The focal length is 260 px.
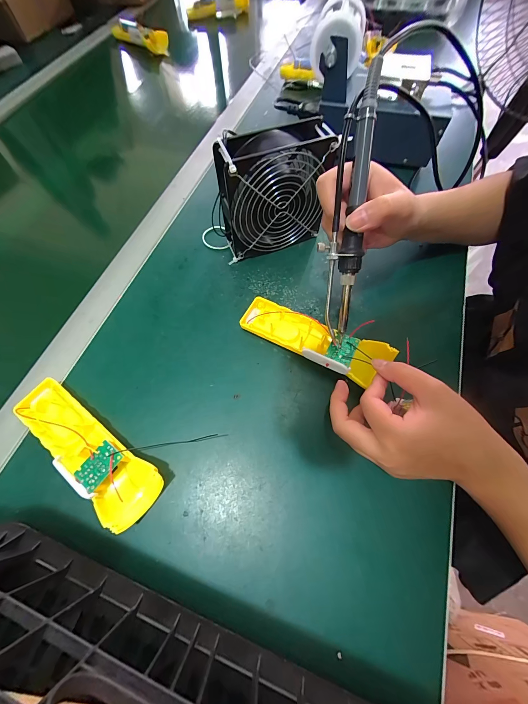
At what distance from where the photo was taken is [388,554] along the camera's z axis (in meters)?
0.225

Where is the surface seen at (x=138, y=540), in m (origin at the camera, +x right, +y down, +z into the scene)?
(-0.106, 0.159, 0.223)

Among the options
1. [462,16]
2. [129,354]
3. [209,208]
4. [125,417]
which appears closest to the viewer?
[125,417]

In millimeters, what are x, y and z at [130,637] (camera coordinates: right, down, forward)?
(-97, 208, 191)

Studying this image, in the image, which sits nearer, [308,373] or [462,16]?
[308,373]

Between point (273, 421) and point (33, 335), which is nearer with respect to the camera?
point (273, 421)

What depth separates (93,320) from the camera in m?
0.317

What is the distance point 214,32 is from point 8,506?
3.641 ft

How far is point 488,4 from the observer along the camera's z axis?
0.440 meters

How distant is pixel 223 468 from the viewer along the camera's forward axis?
251 millimetres

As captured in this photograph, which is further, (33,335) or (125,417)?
(33,335)

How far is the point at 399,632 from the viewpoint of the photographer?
20.3cm

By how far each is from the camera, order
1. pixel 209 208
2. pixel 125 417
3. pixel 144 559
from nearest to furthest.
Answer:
pixel 144 559
pixel 125 417
pixel 209 208

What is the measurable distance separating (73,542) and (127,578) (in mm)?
56

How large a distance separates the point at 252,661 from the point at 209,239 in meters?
0.423

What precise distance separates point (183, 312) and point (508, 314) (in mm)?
380

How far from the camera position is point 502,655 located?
465 mm

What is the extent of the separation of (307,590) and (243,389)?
177 mm

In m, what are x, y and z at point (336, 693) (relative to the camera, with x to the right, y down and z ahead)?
(0.050, 0.236, 0.182)

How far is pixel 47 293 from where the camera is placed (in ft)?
2.084

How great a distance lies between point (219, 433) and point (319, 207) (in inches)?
11.24

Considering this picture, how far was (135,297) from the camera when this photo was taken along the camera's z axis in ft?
1.072

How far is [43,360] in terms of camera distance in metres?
0.294
